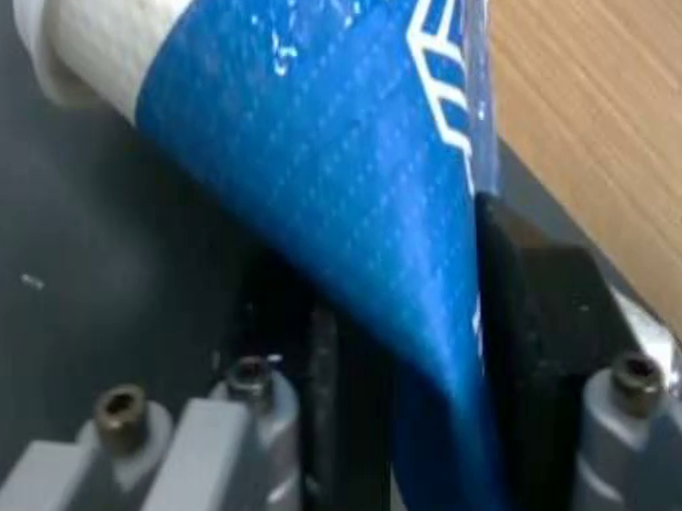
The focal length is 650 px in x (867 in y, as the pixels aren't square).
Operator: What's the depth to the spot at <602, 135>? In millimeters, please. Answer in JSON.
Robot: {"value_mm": 175}
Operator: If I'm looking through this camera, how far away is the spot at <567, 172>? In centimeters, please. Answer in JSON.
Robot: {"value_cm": 16.4}
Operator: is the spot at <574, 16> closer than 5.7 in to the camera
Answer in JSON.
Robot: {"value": false}
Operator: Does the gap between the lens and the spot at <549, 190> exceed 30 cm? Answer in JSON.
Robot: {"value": false}
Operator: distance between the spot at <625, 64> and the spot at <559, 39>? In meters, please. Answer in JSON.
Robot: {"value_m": 0.026}
